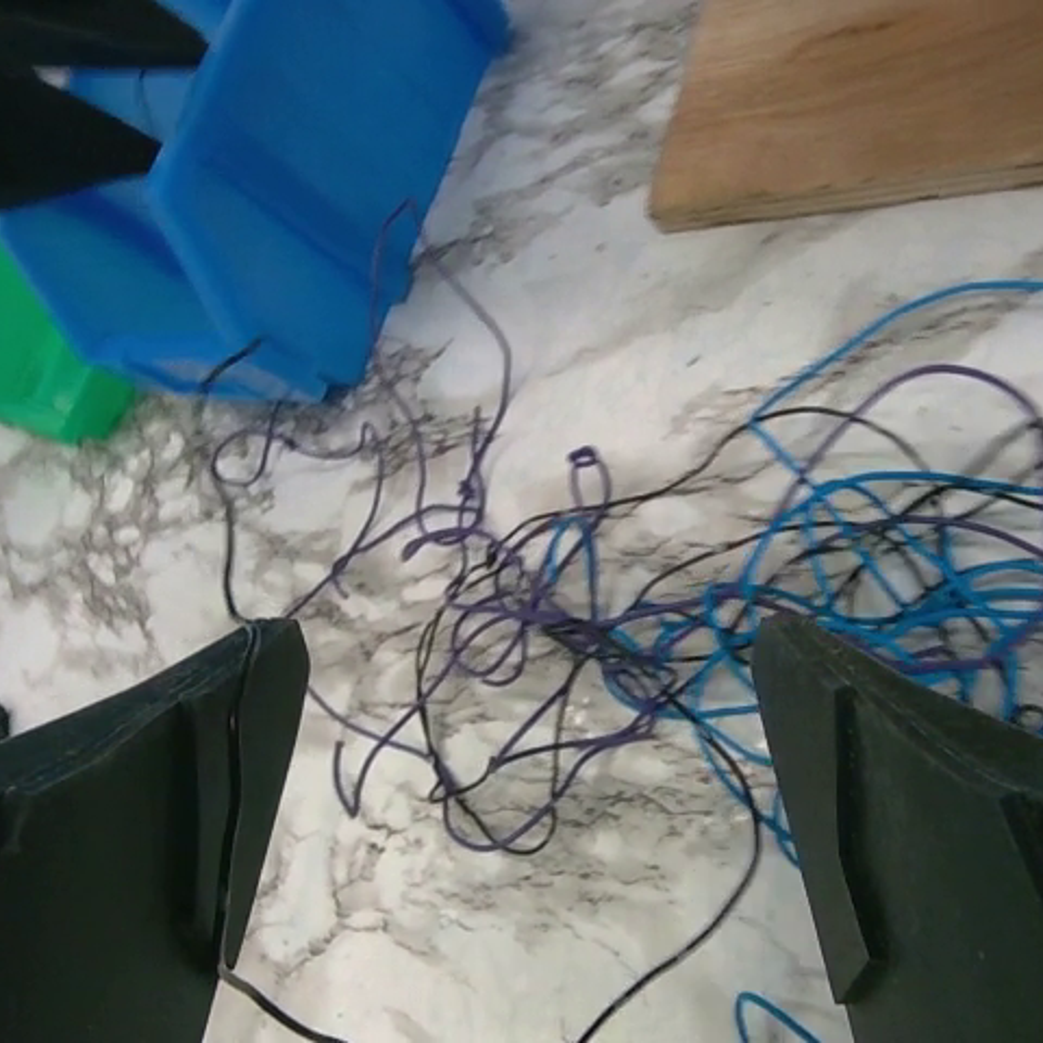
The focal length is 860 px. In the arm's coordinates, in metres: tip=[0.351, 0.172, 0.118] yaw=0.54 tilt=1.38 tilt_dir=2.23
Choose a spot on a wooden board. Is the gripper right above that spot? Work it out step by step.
Wooden board: pixel (820, 107)
Where the gripper would land: (744, 745)
Gap right in the image ≈ 0.057 m
Gap up in the image ≈ 0.189 m
Image right, in the arm's axes = (cos(yaw), sin(yaw)) = (cos(0.54), sin(0.54)) = (0.858, 0.514)
Image up, in the arm's axes = (-sin(yaw), cos(yaw)) = (-0.514, 0.858)
Move = gap right * image right + gap up * image up = 0.057 * (0.858, 0.514) + 0.189 * (-0.514, 0.858) = (-0.048, 0.191) m
Goal = tip + move = (0.351, 0.172) + (-0.048, 0.191) = (0.303, 0.363) m
Distance to move = sqrt((-0.048)^2 + 0.191^2) = 0.197 m
Lined up (within 0.02 m)? 0.197 >= 0.02, so no
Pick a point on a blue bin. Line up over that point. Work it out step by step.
Blue bin: pixel (318, 120)
Where the gripper would land: (744, 745)
Gap right in the image ≈ -0.114 m
Gap up in the image ≈ 0.241 m
Image right, in the arm's axes = (cos(yaw), sin(yaw)) = (cos(0.54), sin(0.54)) = (0.858, 0.514)
Image up, in the arm's axes = (-sin(yaw), cos(yaw)) = (-0.514, 0.858)
Move = gap right * image right + gap up * image up = -0.114 * (0.858, 0.514) + 0.241 * (-0.514, 0.858) = (-0.222, 0.148) m
Goal = tip + move = (0.351, 0.172) + (-0.222, 0.148) = (0.129, 0.320) m
Distance to move = sqrt((-0.222)^2 + 0.148^2) = 0.267 m
Lined up already (within 0.02 m)? 0.267 >= 0.02, so no
